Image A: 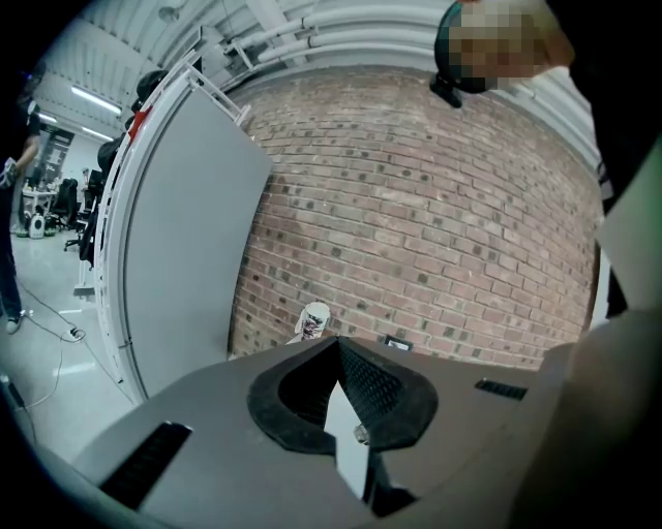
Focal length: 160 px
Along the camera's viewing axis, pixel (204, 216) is 44 centimetres out.
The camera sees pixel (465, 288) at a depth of 50 centimetres.
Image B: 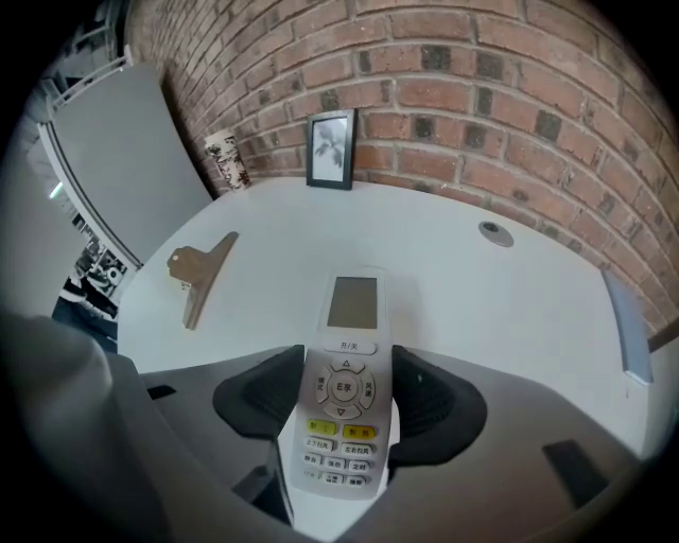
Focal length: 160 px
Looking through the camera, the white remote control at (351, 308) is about 11 centimetres away.
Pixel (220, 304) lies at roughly 16 centimetres from the camera.
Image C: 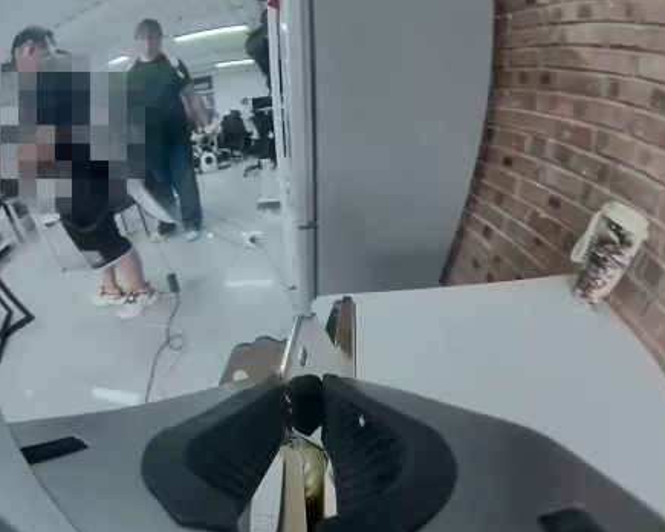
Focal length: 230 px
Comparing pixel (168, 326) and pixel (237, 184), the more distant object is pixel (237, 184).
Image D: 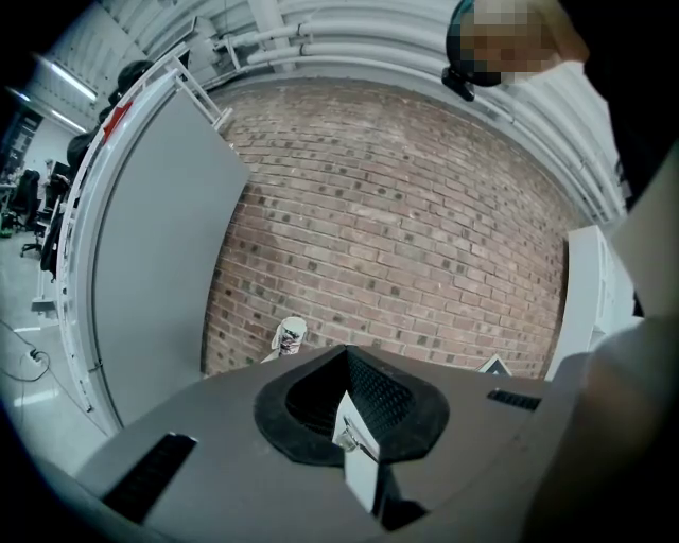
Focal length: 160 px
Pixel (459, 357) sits 59 centimetres from the camera.
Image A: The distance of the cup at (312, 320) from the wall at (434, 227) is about 58 centimetres.
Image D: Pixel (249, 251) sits 67 centimetres from the camera.
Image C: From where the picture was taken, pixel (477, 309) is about 31 centimetres away.
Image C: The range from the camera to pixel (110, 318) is 110 centimetres.
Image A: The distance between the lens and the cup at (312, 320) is 53 centimetres.
